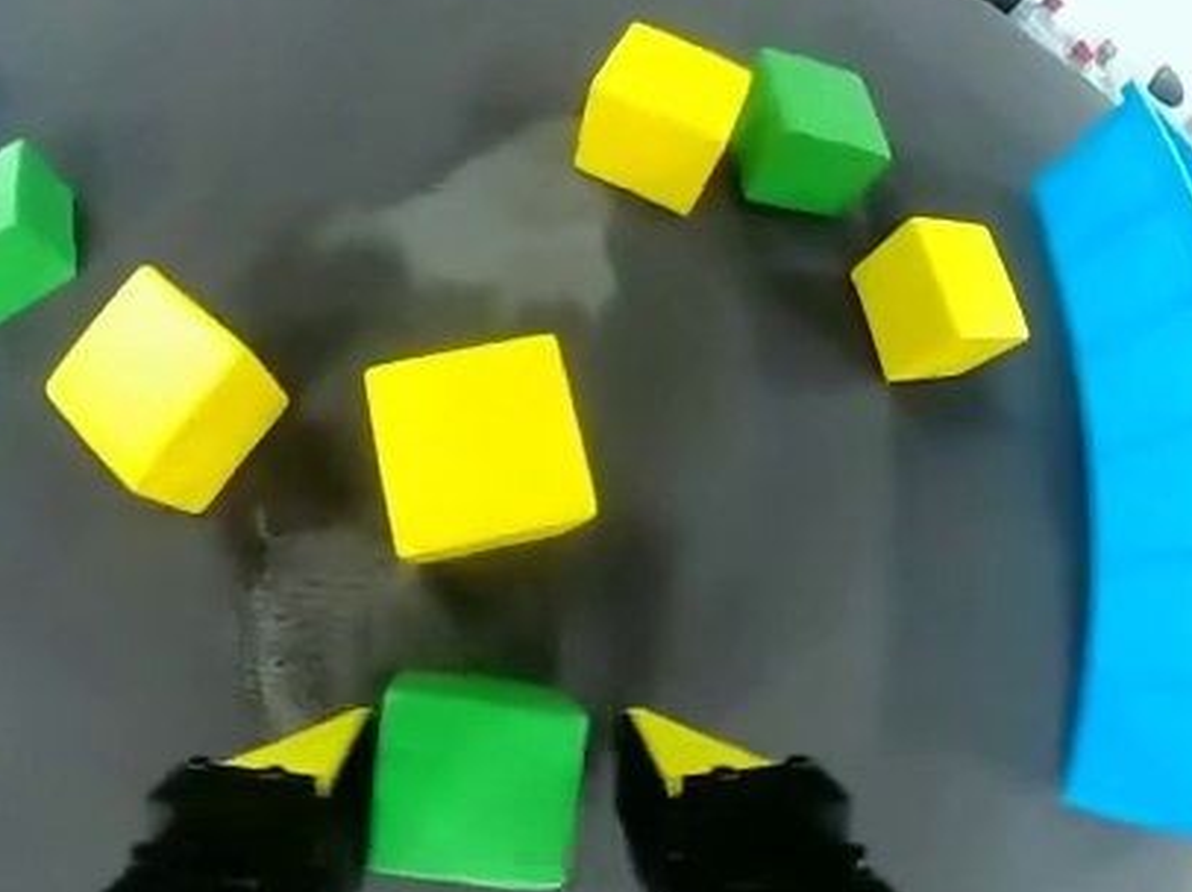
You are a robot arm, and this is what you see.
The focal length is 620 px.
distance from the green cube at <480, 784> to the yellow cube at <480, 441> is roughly five centimetres
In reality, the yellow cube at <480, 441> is three centimetres wide.
